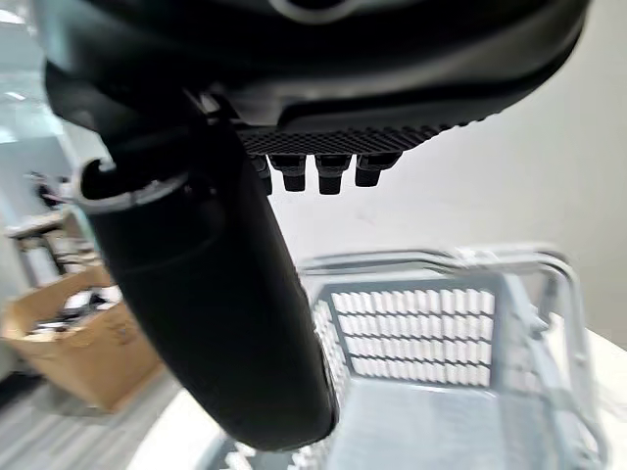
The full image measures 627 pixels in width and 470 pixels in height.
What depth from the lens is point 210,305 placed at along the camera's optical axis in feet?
0.204

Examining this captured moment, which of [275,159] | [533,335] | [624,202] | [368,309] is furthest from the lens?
[624,202]

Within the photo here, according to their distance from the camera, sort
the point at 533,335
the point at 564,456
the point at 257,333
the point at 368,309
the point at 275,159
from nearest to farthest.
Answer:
1. the point at 257,333
2. the point at 275,159
3. the point at 564,456
4. the point at 533,335
5. the point at 368,309

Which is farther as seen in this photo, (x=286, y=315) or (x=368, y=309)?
(x=368, y=309)

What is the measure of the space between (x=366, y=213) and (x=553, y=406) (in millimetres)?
531

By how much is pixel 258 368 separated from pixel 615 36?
2.373 feet

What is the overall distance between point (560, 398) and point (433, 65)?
24.5cm

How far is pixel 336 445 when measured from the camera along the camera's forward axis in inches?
15.97

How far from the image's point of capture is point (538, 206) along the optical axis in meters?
0.580

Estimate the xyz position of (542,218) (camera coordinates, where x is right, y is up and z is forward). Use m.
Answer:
(0.453, 0.050, 0.585)

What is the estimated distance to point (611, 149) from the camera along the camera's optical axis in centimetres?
51.0

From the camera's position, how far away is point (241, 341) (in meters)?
0.067

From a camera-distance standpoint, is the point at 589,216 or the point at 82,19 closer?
the point at 82,19

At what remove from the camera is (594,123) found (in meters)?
0.506

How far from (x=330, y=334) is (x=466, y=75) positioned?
0.410 m

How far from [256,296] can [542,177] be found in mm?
683

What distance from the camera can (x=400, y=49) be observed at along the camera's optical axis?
0.165 feet

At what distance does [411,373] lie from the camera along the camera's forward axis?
43.5cm

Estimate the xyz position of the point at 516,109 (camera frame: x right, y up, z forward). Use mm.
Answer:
(370, 245, 537)

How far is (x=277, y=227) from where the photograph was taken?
70 mm

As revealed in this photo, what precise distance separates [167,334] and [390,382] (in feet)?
1.504

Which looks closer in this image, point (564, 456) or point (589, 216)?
point (564, 456)

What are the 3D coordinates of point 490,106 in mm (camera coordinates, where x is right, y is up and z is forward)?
(38, 29, 63)
